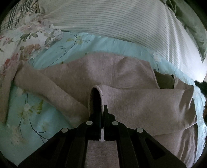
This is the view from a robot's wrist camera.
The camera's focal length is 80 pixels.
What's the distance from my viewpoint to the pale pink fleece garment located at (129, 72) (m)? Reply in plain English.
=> The pale pink fleece garment located at (129, 72) appears at a camera distance of 0.196 meters.
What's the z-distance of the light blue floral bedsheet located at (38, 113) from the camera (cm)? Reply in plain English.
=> From where the picture was taken, the light blue floral bedsheet located at (38, 113) is about 11.7 centimeters away.
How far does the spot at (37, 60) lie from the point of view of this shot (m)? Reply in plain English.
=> In camera coordinates, the spot at (37, 60) has a depth of 0.187 meters.
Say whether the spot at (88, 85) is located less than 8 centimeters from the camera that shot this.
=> nope
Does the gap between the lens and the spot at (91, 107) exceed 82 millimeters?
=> yep
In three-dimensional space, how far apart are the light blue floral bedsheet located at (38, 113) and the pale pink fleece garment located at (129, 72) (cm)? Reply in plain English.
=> The light blue floral bedsheet located at (38, 113) and the pale pink fleece garment located at (129, 72) are 23.2 centimeters apart.
